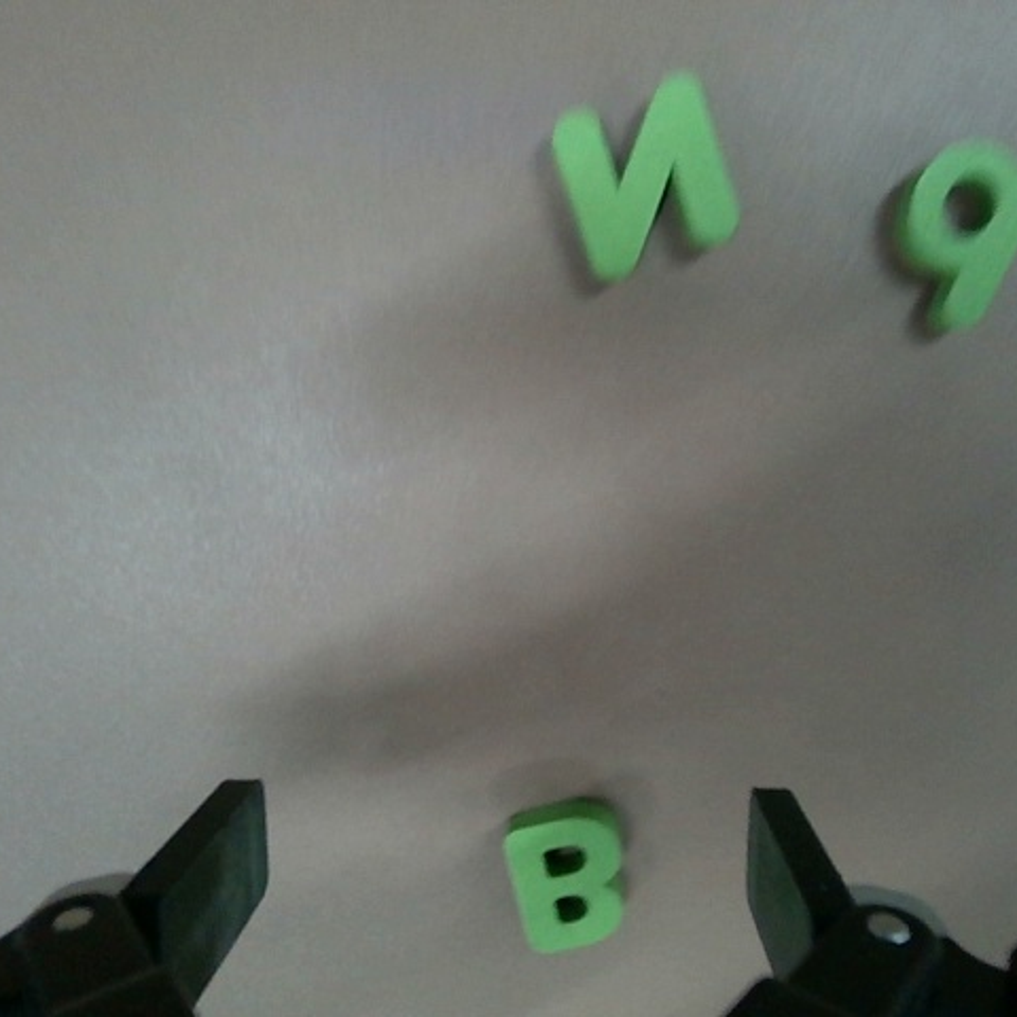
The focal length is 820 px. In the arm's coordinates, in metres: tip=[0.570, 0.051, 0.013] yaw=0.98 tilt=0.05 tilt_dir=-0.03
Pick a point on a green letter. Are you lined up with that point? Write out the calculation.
Green letter: pixel (676, 153)
Spot straight below the gripper: (511, 785)
Gap right in the image ≈ 0.035 m
Gap up in the image ≈ 0.132 m
Image right, in the arm's axes = (cos(yaw), sin(yaw)) = (cos(0.98), sin(0.98)) = (0.557, 0.830)
Image up, in the arm's axes = (-sin(yaw), cos(yaw)) = (-0.830, 0.557)
Move = gap right × image right + gap up × image up = 0.035 × (0.557, 0.830) + 0.132 × (-0.830, 0.557) = (-0.090, 0.103) m
Target = tip + move = (0.570, 0.051) + (-0.090, 0.103) = (0.480, 0.154) m
Length of the move = √((-0.090)² + 0.103²) = 0.137 m
Lined up (within 0.02 m)? 0.137 ≥ 0.02, so no
